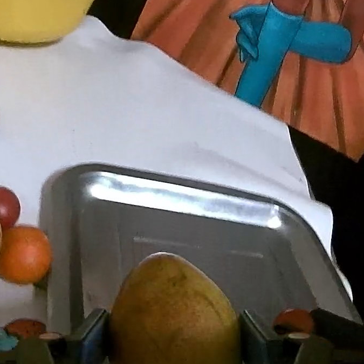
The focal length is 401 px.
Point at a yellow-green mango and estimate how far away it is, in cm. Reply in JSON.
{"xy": [175, 333], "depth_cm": 12.8}
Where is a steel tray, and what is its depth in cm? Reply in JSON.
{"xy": [197, 225], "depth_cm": 28.7}
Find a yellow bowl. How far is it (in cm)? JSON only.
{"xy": [19, 4], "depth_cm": 32.4}
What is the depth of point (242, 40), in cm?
74.0
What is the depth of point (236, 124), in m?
0.48
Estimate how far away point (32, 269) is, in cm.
18.2
